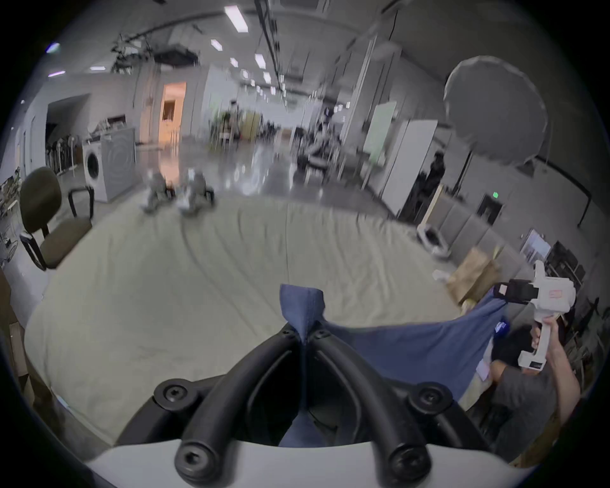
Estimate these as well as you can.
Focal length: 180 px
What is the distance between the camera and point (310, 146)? Approx. 145.3 inches.
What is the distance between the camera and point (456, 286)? Approx. 24.6 inches.
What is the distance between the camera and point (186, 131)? Approx. 186.1 inches.
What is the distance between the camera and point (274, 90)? Approx. 194.4 inches.
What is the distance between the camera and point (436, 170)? Approx. 129.5 inches.
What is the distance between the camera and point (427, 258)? Approx. 34.8 inches.
